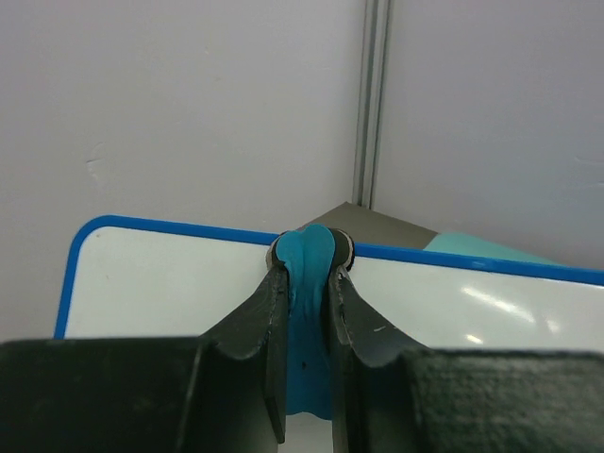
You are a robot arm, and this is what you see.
Q1. Camera distance of the teal cloth at column 309, row 283?
A1. Approx. 0.129 m.

Q2. camera to the spot at pixel column 583, row 289 distance pls
A2. Approx. 0.146 m.

Q3. What's the distance from my viewpoint to the spot at pixel column 68, row 75?
A3. Approx. 0.281 m.

Q4. Which sits further from the lens, the spot at pixel column 581, row 206 or the spot at pixel column 60, row 143?
A4. The spot at pixel column 581, row 206.

Q5. Find the distance between the spot at pixel column 583, row 289 and the teal cloth at column 309, row 283.
A5. Approx. 0.112 m.

Q6. depth of the spot at pixel column 124, row 25 relative to the spot at pixel column 292, row 245, how much more
A6. Approx. 0.164 m.

Q7. How far away does the spot at pixel column 377, row 304 sit from the point where this was shot?
A7. Approx. 0.156 m.

Q8. Not the pixel distance, the real one: how far is the spot at pixel column 124, row 25 from the spot at pixel column 60, row 143?
A8. Approx. 0.109 m.

